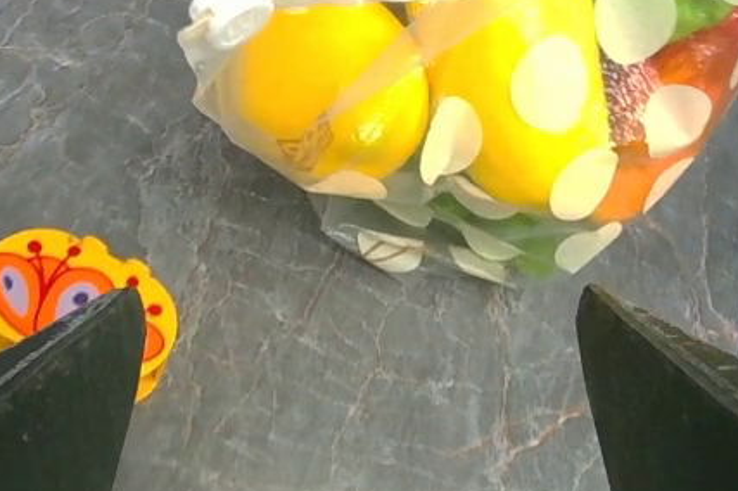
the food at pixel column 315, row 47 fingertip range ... 3.6 inches
